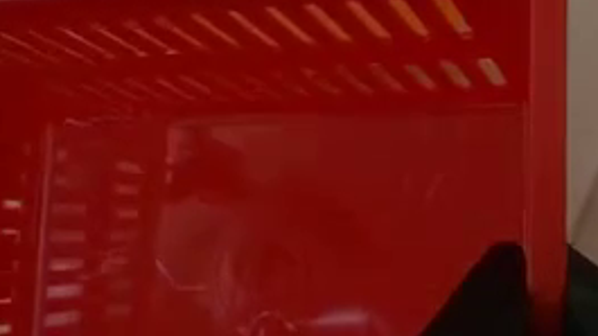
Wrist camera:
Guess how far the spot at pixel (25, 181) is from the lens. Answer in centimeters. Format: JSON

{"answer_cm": 20.5}

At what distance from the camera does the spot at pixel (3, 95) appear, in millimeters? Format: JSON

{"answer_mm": 193}

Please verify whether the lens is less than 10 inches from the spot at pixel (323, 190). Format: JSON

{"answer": true}

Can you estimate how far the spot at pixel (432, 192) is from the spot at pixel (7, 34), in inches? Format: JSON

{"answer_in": 3.5}

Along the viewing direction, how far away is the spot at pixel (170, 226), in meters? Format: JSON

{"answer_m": 0.191}

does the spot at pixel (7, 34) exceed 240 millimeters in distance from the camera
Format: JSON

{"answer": false}

